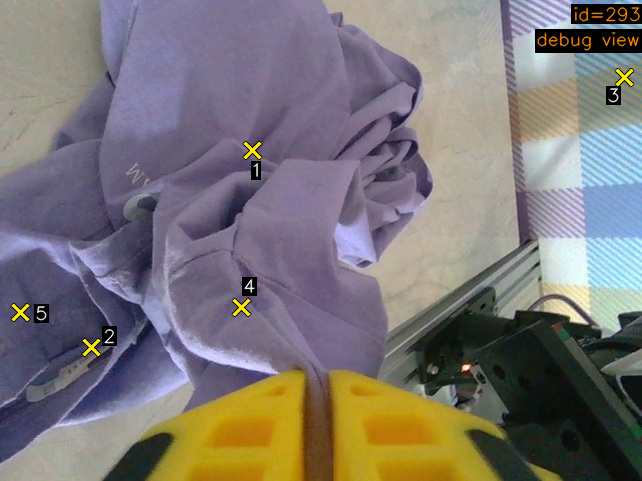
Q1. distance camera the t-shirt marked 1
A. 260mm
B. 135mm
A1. A

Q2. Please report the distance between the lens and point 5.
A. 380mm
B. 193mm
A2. B

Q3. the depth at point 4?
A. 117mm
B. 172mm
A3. A

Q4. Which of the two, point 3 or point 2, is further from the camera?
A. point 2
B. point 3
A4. B

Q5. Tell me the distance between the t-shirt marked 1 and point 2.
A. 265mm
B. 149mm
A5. B

